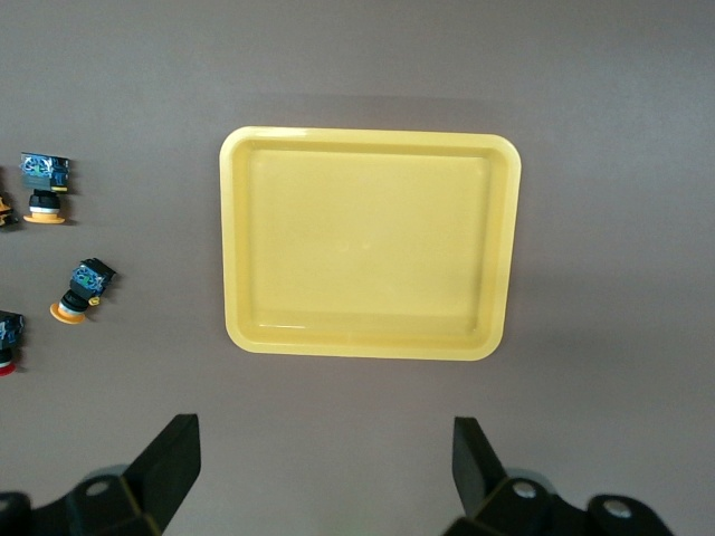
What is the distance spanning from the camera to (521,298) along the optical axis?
0.534 metres

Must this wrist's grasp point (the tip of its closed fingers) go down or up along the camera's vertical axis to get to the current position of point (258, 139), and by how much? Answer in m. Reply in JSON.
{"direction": "up", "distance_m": 0.204}

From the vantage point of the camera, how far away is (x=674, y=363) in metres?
0.549

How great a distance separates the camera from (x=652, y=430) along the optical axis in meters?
0.571

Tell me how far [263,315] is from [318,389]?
0.122m

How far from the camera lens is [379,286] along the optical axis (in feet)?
1.753

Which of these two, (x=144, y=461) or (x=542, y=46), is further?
(x=542, y=46)

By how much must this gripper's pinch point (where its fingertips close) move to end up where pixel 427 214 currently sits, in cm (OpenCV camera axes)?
(9.0, -12.5, 35.0)

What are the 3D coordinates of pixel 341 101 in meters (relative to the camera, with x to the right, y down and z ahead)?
(-0.022, -0.190, 0.487)

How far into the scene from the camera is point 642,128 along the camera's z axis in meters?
0.487

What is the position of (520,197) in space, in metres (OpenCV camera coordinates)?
(0.187, -0.085, 0.506)

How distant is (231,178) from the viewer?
48.5 centimetres

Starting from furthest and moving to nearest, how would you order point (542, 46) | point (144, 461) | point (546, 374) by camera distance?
1. point (546, 374)
2. point (542, 46)
3. point (144, 461)

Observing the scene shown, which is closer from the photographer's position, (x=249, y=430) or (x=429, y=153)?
(x=429, y=153)

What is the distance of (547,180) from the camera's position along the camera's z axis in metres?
0.501

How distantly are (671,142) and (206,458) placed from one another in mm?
708

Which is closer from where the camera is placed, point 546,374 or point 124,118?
point 124,118

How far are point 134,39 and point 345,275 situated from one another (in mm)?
356

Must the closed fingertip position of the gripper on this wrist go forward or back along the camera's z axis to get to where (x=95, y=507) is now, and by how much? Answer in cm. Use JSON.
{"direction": "back", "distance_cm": 6.5}

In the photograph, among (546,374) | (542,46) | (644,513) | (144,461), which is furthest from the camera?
(546,374)

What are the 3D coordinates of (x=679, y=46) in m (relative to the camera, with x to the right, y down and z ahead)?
(0.348, -0.243, 0.467)

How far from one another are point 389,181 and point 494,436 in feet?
1.196

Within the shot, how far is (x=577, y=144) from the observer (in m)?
0.492

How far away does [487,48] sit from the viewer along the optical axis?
18.56 inches

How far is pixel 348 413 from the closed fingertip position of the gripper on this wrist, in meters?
0.431

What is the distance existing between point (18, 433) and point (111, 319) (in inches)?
8.91

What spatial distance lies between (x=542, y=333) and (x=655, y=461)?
0.824 ft
